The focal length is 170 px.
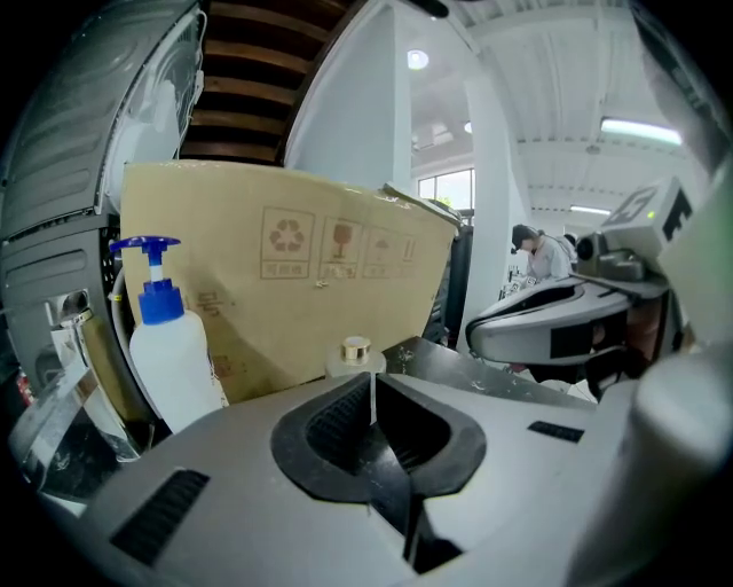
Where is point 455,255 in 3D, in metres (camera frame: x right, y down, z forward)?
(0.680, -0.289, 1.267)

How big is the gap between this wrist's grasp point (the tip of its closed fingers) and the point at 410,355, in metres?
0.226

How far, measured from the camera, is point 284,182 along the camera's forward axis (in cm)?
13.4

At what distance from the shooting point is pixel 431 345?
35.0cm

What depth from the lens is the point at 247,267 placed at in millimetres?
141

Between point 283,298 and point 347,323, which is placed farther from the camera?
point 347,323

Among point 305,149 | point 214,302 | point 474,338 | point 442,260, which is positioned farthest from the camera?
point 305,149

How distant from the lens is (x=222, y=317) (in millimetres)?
139

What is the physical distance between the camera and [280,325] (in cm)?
18.0

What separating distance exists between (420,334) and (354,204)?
348mm

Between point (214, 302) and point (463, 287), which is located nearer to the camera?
point (214, 302)

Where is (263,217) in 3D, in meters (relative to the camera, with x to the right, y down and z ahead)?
(-0.095, -0.067, 0.135)

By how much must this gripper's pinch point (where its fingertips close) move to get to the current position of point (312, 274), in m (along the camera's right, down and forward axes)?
(-0.070, -0.072, 0.074)

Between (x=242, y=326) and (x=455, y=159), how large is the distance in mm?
6610

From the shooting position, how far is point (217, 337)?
14.0 centimetres

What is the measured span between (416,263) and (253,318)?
25.5 cm

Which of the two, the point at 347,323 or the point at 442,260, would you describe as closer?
the point at 347,323

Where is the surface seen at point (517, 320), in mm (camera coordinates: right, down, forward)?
(89, 17, 85)

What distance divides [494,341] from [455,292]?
132.5 centimetres

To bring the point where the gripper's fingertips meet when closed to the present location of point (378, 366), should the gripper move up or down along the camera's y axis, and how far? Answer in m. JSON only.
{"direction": "down", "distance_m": 0.024}

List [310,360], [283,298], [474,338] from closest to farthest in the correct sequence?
1. [474,338]
2. [283,298]
3. [310,360]

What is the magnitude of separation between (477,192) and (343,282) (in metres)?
1.291

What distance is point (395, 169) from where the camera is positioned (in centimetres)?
51.1

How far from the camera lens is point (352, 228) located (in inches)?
7.57

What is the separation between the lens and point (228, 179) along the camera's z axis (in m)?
0.106

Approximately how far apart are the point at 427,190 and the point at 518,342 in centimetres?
719.6

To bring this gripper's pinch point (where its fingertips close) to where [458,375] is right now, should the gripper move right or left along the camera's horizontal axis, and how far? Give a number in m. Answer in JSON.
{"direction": "right", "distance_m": 0.140}
